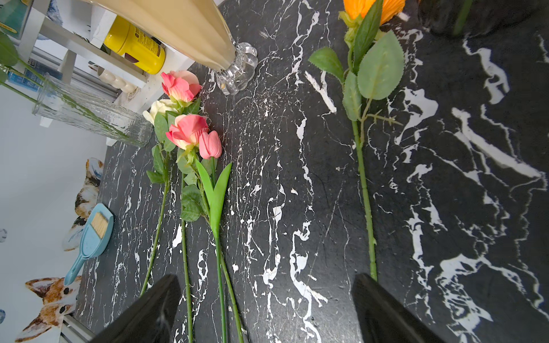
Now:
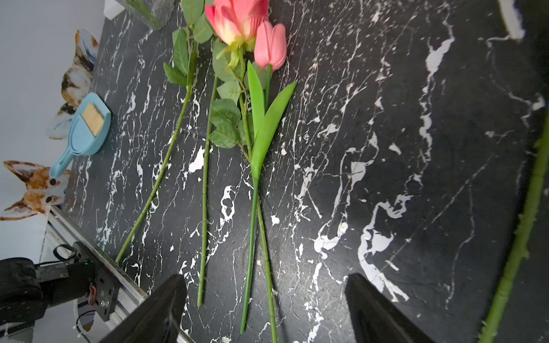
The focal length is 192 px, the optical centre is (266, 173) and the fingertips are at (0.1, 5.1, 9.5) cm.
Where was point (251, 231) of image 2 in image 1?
[220, 282]
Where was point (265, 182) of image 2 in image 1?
[224, 239]
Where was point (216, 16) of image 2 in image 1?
[173, 137]
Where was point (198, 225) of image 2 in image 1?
[184, 291]
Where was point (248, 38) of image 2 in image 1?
[195, 143]
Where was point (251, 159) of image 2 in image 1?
[210, 224]
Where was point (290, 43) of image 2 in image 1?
[224, 139]
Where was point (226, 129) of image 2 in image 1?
[191, 207]
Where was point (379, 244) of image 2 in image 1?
[301, 264]
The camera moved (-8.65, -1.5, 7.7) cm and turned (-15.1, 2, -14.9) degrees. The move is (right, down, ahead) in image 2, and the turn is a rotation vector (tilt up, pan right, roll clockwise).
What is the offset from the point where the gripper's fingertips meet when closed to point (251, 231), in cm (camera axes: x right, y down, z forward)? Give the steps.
Same point in image 1: (220, 282)
Lens distortion: small
With the camera's turn undone = (220, 282) rotated by (15.1, -2, 14.9) degrees = (199, 209)
Parallax in x = 199 − 251 = -52 px
Pixels from centre = 199 − 266 = -67 px
Depth = (focal length × move right − pixels from centre × move ahead) ÷ parallax = (192 × (-8.65) − (-67) × 7.7) ÷ (-52) = (-1660.8 − (-515.9)) ÷ (-52) = -1144.9 ÷ (-52) = 22.0 cm
Right of the camera ≈ -1.7 cm
Down from the camera ≈ 6.1 cm
From the fingertips = (right, down, depth) − fingertips = (-1.7, 6.1, 22.0) − (0.1, 5.1, 9.5) = (-1.8, 1.0, 12.5) cm
Between the fingers? no
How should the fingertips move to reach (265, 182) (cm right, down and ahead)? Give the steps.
Same point in image 1: (224, 239)
Lens distortion: small
With the camera's turn undone = (224, 239) rotated by (15.1, -2, 14.9) degrees = (210, 174)
Parallax in x = 210 − 265 = -55 px
Pixels from centre = 210 − 266 = -56 px
Depth = (focal length × move right − pixels from centre × move ahead) ÷ parallax = (192 × (-8.65) − (-56) × 7.7) ÷ (-55) = (-1660.8 − (-431.2)) ÷ (-55) = -1229.6 ÷ (-55) = 22.4 cm
Right of the camera ≈ -0.1 cm
Down from the camera ≈ 0.9 cm
From the fingertips = (right, down, depth) − fingertips = (-0.1, 0.9, 22.4) − (0.1, 5.1, 9.5) = (-0.2, -4.2, 12.9) cm
Between the fingers? no
